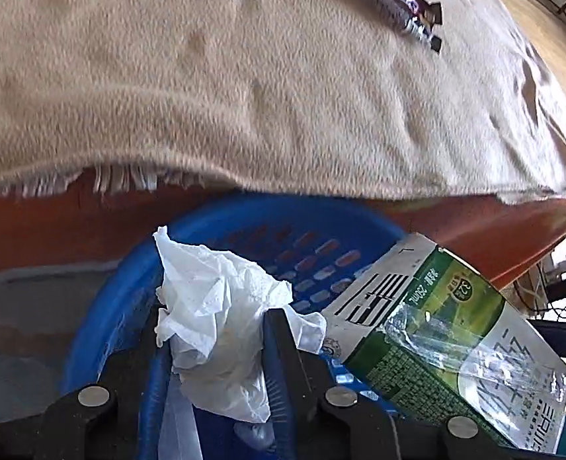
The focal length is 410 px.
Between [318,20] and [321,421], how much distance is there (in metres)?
0.21

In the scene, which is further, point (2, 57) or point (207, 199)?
point (207, 199)

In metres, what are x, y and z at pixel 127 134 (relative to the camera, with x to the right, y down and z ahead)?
(-0.055, -0.034, 0.134)

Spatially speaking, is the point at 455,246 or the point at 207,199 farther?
the point at 455,246

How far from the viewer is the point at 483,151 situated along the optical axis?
0.24 meters

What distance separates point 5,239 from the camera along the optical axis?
0.19 meters

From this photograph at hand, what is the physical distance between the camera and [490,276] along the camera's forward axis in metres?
0.47

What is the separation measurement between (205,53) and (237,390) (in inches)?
5.40

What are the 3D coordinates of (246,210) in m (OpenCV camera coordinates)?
(-0.019, -0.010, 0.215)

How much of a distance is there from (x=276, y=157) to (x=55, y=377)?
1.090 ft

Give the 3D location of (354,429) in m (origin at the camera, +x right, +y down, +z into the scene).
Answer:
(0.014, 0.037, 0.068)

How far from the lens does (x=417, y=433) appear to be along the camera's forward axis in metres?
0.07

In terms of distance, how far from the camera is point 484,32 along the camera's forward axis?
325mm

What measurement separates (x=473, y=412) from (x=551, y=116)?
346 mm

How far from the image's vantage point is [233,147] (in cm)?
15.3

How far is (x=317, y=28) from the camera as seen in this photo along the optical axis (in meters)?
0.21

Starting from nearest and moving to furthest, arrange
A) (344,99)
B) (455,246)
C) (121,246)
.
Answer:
(344,99) < (121,246) < (455,246)

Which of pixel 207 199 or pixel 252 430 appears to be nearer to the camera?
pixel 207 199

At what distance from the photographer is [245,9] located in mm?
188

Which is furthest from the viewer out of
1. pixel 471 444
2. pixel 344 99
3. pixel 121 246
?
pixel 121 246

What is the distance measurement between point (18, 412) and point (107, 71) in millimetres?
348

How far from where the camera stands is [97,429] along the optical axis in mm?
65

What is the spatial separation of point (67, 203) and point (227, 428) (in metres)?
0.28
